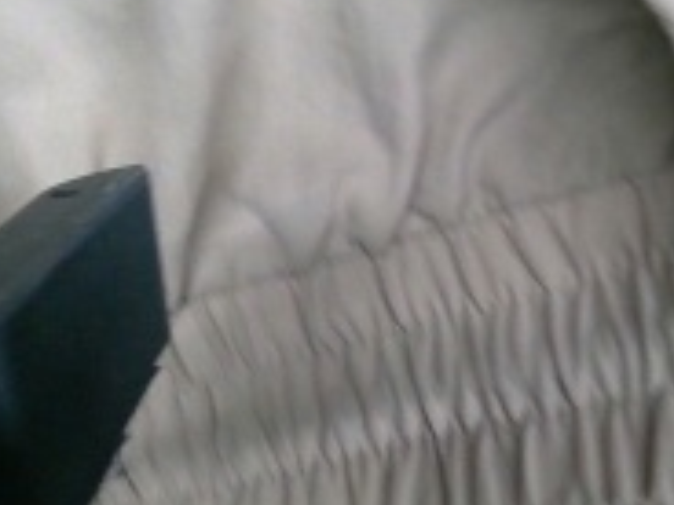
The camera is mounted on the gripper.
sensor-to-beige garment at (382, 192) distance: 14.4 cm
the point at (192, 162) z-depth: 14.6 cm
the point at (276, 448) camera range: 15.0 cm
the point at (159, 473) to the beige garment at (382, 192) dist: 6.7 cm
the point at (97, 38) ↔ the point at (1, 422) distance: 8.7 cm
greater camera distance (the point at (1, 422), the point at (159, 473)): the point at (159, 473)
